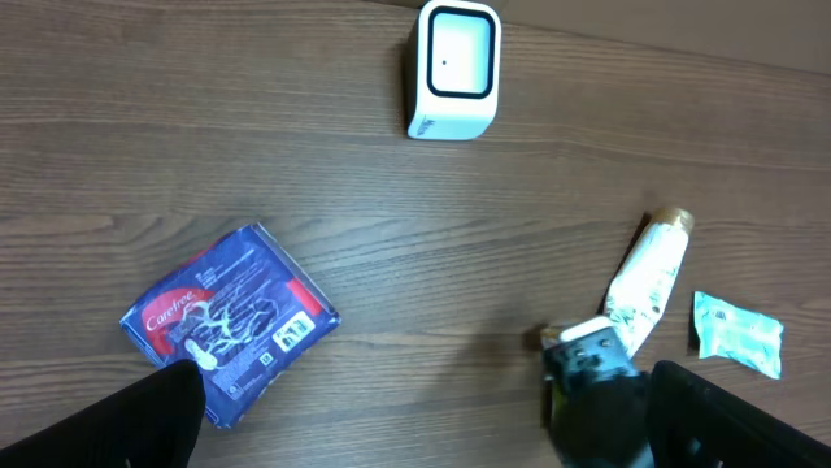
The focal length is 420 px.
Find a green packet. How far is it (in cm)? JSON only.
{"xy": [740, 336], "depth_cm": 54.7}
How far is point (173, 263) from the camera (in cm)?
39.0
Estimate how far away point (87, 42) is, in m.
0.40
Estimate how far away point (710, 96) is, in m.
0.63
